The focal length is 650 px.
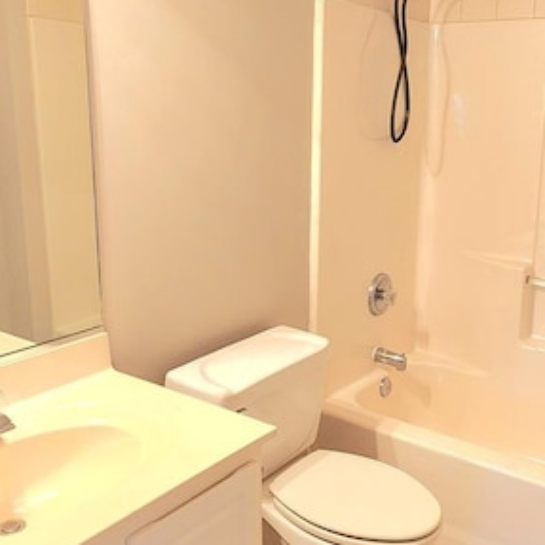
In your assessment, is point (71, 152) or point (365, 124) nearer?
point (71, 152)

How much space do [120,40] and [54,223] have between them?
443 mm

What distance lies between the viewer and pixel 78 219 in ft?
5.14

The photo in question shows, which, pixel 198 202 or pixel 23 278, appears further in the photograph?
pixel 198 202

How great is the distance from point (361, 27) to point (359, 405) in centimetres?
133

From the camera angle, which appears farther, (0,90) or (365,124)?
(365,124)

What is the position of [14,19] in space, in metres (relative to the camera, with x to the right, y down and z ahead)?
(-0.51, -0.51, 1.39)

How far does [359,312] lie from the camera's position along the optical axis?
8.03 feet

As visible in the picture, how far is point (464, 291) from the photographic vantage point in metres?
2.63

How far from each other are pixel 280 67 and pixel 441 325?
1.34m

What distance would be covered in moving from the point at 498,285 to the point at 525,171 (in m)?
0.46

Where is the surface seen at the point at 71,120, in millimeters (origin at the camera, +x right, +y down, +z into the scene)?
(-434, -339, 1516)

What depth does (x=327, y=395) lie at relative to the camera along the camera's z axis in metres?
2.33

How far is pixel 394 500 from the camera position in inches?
66.8

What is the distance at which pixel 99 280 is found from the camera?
5.31 ft

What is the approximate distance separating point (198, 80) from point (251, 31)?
24 cm

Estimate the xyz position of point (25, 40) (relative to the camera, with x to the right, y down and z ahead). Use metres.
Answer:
(-0.50, -0.48, 1.42)

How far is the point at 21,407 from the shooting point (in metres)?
1.48

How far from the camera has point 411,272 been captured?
2.72 metres

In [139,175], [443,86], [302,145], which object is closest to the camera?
[139,175]

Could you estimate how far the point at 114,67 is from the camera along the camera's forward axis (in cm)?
155

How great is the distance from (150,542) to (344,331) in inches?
53.2

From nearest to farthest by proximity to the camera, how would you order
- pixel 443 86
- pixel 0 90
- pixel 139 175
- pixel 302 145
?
pixel 0 90
pixel 139 175
pixel 302 145
pixel 443 86
